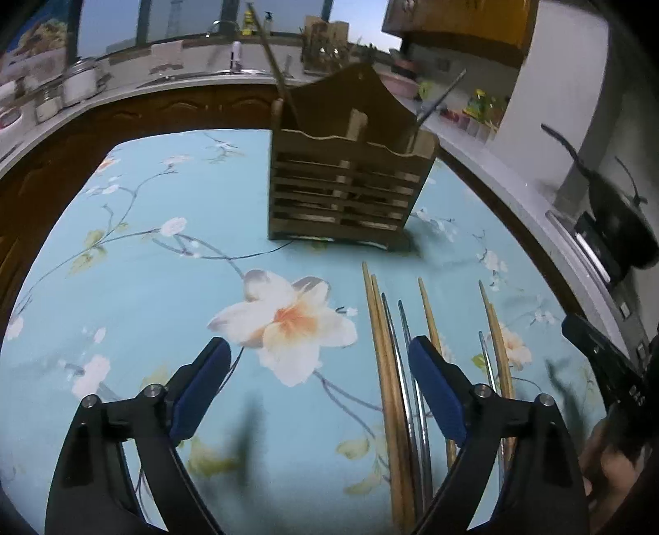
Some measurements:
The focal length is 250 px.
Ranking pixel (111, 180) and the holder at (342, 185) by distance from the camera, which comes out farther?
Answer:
Pixel (111, 180).
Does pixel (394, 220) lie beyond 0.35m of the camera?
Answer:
Nope.
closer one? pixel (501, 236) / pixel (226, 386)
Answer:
Pixel (226, 386).
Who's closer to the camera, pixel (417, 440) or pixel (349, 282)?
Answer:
Pixel (417, 440).
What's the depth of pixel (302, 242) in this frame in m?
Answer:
0.267m.
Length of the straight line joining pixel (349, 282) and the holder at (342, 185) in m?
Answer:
0.090m.
